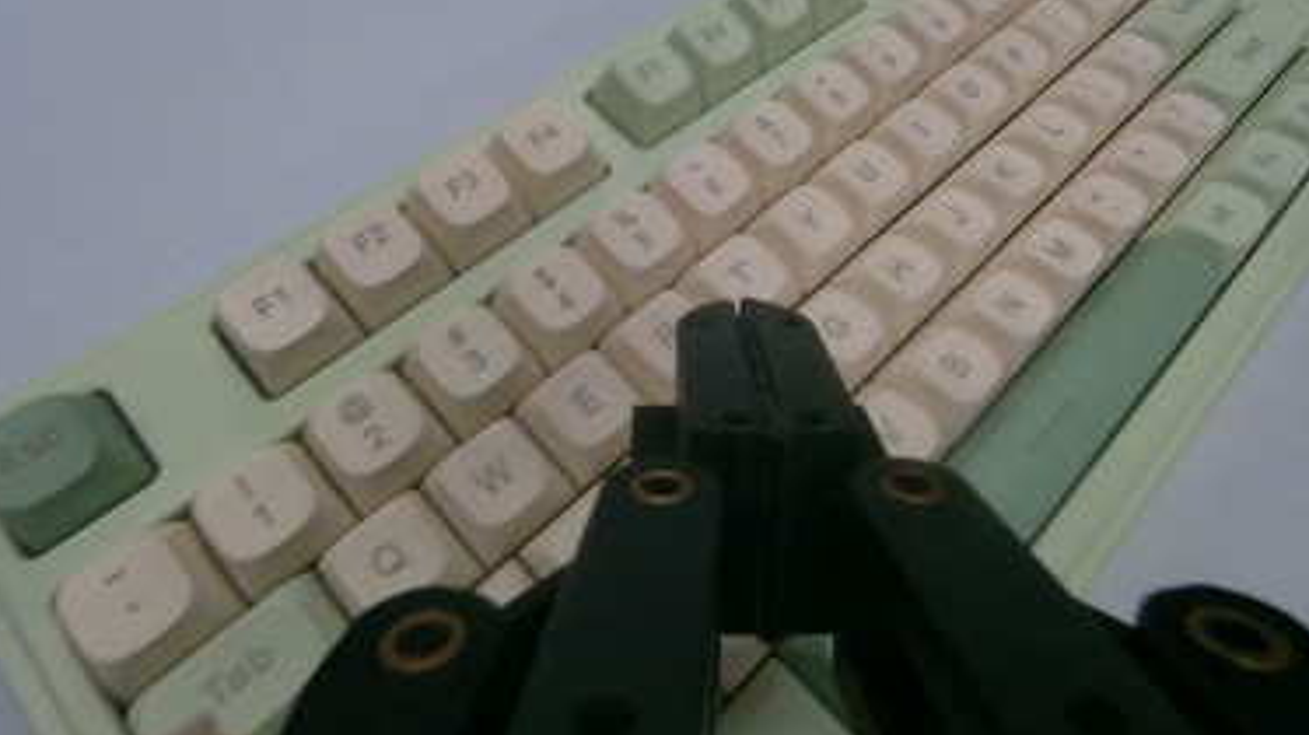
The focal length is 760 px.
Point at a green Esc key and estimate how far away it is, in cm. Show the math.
Location: (57, 460)
Opposite edges: (20, 407), (92, 515)
Span in pixels = sqrt((92 - 20)**2 + (515 - 407)**2) = 130 px
Real span ~ 1.9 cm
Depth = focal length * real span / span in pixels = 760 * 1.9 / 130 = 11.1 cm
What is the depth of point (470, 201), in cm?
13.8
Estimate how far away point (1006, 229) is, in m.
0.155
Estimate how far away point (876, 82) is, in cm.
16.7
